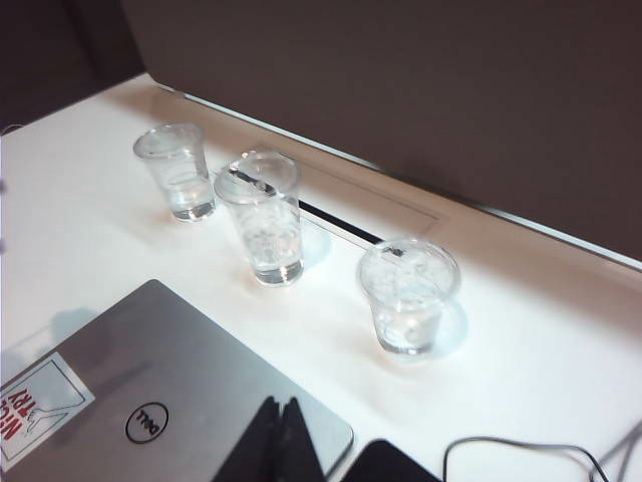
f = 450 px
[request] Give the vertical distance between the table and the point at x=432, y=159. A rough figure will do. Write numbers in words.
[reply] Seven centimetres
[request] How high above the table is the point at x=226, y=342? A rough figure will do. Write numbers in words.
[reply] Two centimetres
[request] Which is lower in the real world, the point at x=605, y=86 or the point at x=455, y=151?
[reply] The point at x=455, y=151
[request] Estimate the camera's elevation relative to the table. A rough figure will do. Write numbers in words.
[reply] Forty-two centimetres
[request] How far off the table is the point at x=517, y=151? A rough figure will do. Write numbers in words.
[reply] Twelve centimetres
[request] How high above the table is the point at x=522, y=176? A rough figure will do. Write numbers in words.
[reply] Eight centimetres
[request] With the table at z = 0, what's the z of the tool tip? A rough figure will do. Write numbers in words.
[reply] Thirty-three centimetres
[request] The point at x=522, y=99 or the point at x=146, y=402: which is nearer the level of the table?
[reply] The point at x=146, y=402
